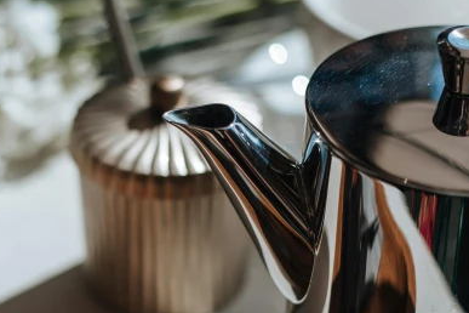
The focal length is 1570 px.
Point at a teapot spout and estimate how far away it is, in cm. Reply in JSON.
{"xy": [266, 188], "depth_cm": 52.5}
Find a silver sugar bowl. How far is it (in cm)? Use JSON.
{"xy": [155, 201], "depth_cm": 59.8}
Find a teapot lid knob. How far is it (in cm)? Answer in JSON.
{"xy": [464, 79], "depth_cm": 48.7}
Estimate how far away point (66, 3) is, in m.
0.815
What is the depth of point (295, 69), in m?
0.771
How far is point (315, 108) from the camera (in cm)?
50.2
